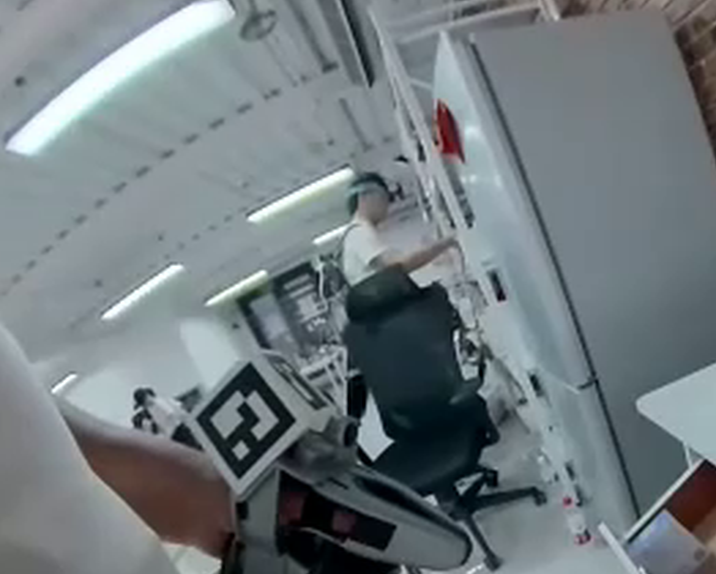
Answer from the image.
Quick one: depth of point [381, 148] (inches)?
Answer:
196.4in
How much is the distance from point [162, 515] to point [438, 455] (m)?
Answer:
1.420m
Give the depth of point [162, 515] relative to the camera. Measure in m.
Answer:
0.276m
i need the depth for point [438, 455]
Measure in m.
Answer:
1.527m
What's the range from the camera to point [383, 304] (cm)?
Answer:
193.8cm
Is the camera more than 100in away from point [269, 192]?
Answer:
yes
